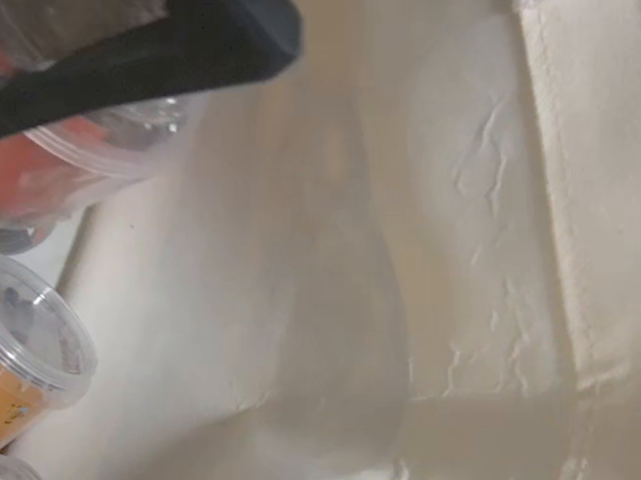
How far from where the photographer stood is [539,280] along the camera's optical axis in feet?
0.543

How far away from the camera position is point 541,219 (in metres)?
0.166

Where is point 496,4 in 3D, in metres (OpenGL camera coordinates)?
(0.042, 0.052, -0.170)

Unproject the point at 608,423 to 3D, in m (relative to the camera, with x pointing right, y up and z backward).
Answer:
(0.065, -0.040, -0.151)

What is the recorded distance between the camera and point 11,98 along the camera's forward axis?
0.431 ft

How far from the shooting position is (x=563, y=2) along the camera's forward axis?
6.44 inches

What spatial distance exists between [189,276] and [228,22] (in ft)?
0.613

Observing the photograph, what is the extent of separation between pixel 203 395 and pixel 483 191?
14.2cm

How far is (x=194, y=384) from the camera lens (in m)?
0.261

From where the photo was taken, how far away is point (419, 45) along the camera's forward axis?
0.598 feet

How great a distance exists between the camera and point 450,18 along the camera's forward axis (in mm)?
177

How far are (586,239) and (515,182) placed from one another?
21mm

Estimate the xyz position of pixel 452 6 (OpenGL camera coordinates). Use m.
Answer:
(0.033, 0.054, -0.176)

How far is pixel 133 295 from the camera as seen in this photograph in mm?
274

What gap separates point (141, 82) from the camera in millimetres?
121
